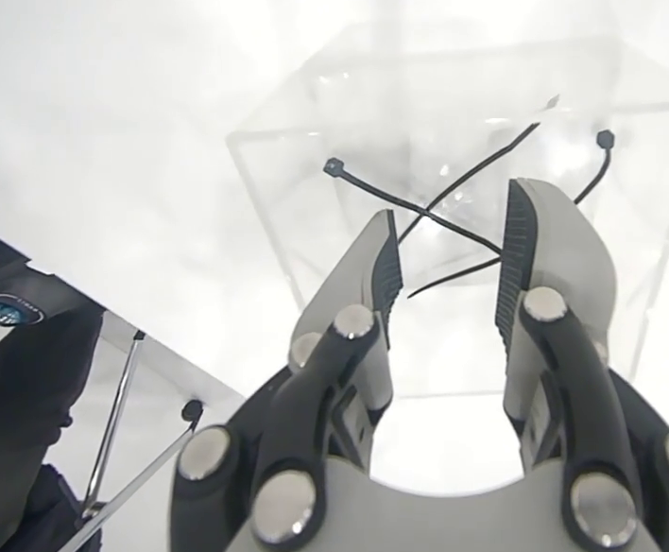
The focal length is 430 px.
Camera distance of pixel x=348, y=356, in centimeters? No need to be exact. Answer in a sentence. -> From the viewpoint of this photo, pixel x=348, y=356 is 8 cm away.
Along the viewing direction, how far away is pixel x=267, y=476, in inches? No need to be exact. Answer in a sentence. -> Seen from the camera, pixel x=267, y=476 lies at a depth of 3 in.
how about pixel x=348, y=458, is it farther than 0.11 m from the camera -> no
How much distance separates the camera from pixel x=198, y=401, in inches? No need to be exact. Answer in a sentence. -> Along the camera's viewing axis, pixel x=198, y=401 is 64 in out.
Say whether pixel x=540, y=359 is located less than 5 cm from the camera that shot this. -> no
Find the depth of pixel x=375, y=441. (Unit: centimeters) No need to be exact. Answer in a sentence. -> Pixel x=375, y=441 sits 26 cm from the camera.
